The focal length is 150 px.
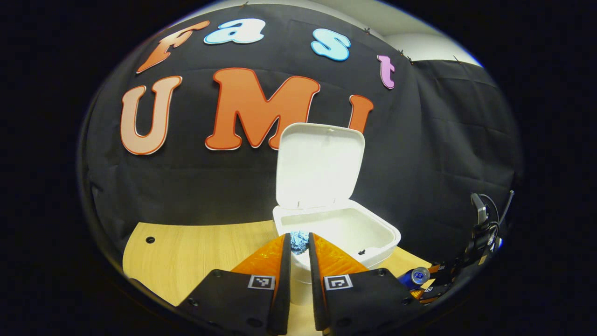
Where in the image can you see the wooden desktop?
[186, 261]

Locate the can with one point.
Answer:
(415,276)

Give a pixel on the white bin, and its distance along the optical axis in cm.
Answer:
[372, 242], 26.9 cm

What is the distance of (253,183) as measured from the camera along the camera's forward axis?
541mm

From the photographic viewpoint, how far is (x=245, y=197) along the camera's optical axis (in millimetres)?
551

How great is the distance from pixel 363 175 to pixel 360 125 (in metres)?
0.31

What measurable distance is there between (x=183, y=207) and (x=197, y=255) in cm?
22.5

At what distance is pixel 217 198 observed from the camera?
0.50 meters

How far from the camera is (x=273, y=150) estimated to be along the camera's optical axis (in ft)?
1.69

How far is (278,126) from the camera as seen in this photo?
0.48 meters

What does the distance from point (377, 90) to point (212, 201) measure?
94.4 centimetres

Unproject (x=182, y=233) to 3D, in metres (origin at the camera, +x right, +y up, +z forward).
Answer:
(-0.503, -0.313, 0.436)

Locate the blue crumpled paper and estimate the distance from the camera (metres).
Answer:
(299, 241), 0.133 metres

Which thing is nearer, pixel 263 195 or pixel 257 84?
pixel 257 84

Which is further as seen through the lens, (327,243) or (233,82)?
(233,82)

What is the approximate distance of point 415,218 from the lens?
488 mm

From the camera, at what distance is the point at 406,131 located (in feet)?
1.81

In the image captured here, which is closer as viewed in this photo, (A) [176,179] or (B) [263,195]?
(A) [176,179]

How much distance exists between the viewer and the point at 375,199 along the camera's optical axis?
68.1 centimetres

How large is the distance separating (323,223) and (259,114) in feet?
1.37

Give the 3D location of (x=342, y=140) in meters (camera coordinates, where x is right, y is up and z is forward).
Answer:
(0.092, 0.069, 0.294)
